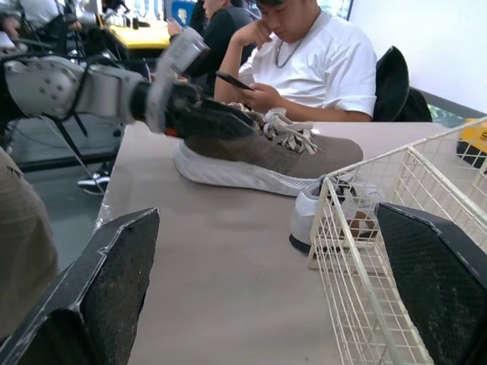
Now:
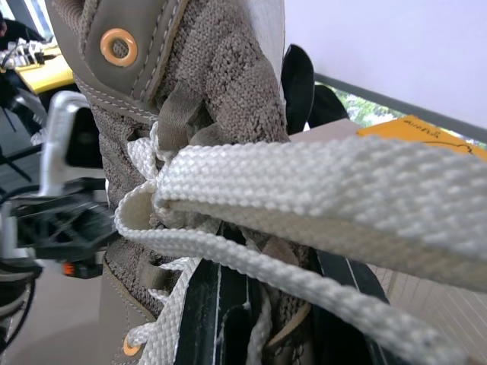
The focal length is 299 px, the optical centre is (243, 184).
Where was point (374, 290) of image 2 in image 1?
on the gripper
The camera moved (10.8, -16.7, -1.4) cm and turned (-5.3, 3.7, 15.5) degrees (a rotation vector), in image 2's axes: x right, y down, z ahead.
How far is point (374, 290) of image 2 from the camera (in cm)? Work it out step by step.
Same point in image 1: it moves with the camera, so can't triangulate
Estimated depth ≈ 6.5 cm
